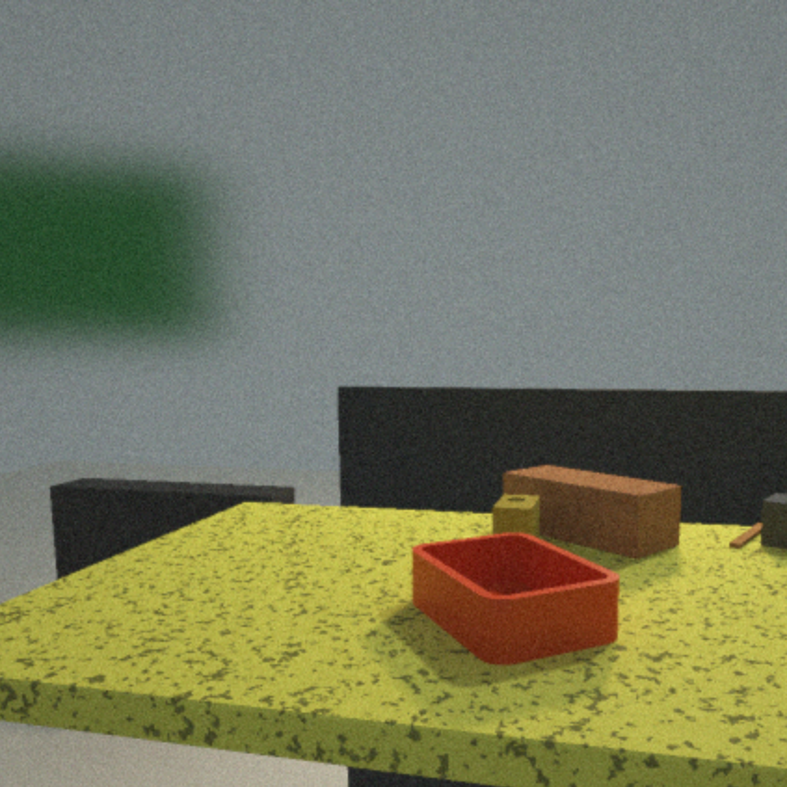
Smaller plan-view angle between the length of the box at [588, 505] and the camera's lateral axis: 52 degrees
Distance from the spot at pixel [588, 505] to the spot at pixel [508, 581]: 16 centimetres
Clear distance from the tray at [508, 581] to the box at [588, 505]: 13 centimetres
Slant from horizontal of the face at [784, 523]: 90 degrees
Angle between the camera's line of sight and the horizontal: 4 degrees
